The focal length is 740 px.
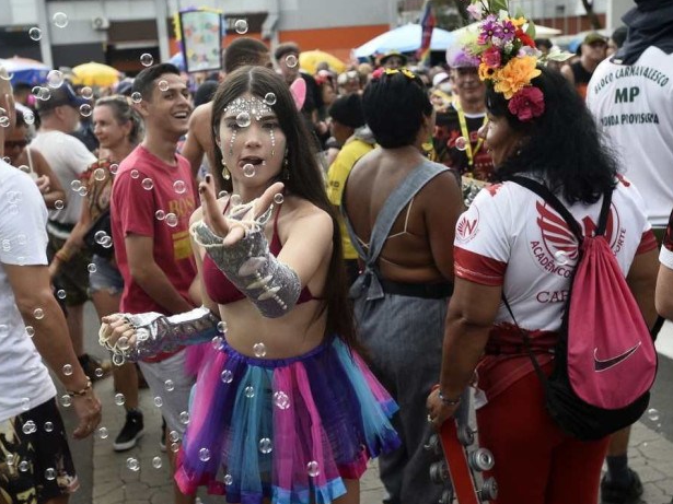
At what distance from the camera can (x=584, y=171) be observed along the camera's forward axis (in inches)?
87.7

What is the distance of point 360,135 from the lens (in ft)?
13.4

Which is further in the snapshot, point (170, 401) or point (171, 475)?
point (171, 475)

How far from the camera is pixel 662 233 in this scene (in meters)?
3.54

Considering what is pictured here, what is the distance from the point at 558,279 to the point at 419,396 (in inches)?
36.3

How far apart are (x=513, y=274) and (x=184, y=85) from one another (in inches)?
73.8

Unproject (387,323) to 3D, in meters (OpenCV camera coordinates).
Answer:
(0.20, 0.28, 2.89)

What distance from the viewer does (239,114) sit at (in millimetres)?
2203

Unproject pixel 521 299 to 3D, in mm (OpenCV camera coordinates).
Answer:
(563, 143, 2275)

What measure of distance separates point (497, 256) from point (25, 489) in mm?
1728

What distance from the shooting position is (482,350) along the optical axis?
7.59ft

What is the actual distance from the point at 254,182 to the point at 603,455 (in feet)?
4.62

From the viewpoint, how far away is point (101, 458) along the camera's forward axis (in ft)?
14.0

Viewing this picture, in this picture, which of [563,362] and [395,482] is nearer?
[563,362]

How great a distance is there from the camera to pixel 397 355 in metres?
2.88

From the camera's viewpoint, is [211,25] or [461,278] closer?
[461,278]

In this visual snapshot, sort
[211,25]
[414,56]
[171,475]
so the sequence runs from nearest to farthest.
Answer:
[171,475] → [211,25] → [414,56]

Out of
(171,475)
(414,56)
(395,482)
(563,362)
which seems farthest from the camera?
(414,56)

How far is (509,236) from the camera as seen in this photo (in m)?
2.20

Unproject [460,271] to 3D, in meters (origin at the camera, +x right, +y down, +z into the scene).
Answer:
(0.38, 0.06, 2.27)

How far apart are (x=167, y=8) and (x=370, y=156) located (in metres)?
35.2

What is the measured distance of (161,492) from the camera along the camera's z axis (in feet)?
12.6

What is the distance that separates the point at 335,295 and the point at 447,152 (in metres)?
2.15
